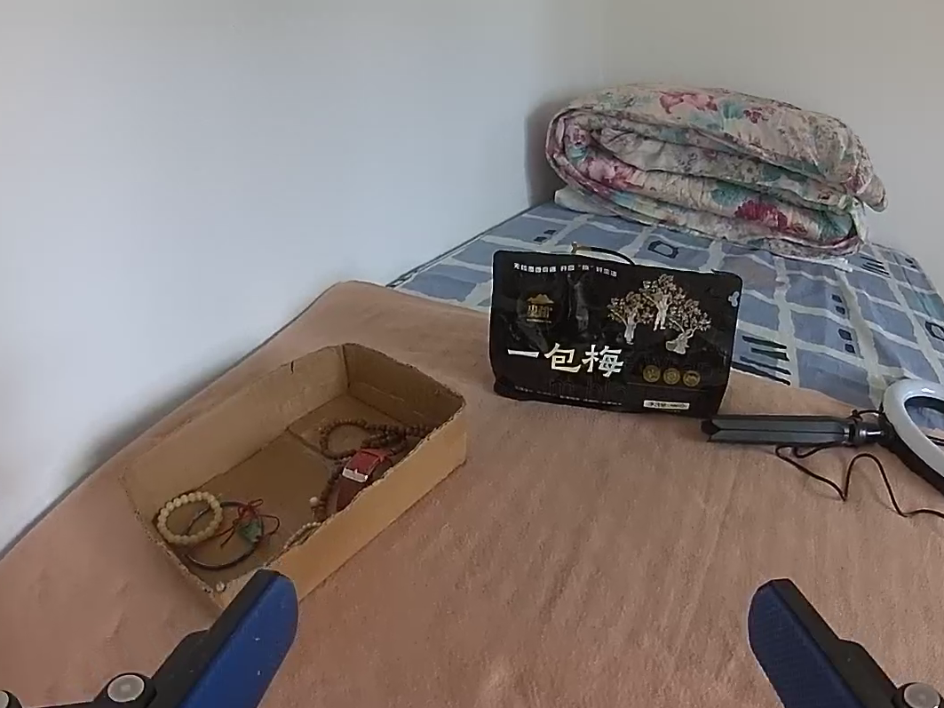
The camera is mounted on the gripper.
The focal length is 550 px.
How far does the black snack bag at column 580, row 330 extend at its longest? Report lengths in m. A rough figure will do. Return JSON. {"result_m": 0.23}
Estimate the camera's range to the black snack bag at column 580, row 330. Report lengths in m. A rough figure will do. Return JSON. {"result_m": 0.52}
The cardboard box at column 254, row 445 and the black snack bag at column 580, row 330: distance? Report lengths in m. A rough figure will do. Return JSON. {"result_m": 0.33}
